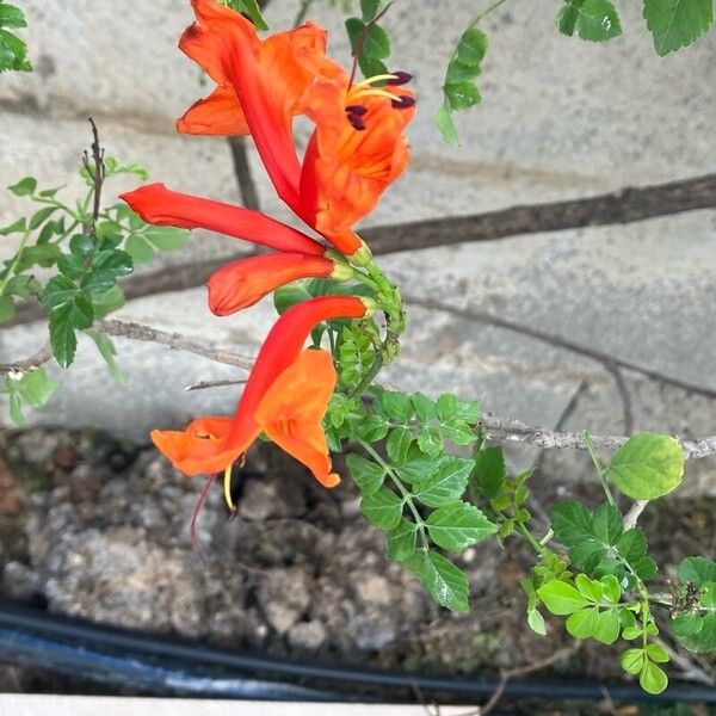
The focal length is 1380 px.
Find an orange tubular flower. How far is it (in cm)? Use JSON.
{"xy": [271, 399], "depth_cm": 26.2}
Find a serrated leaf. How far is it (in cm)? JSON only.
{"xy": [647, 465], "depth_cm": 31.8}
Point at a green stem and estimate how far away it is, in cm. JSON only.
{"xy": [400, 488], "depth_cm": 32.8}
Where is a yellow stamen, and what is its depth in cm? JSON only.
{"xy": [228, 489], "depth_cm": 28.5}
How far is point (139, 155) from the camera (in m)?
0.450
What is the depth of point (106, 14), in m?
0.409
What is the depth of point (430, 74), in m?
0.414
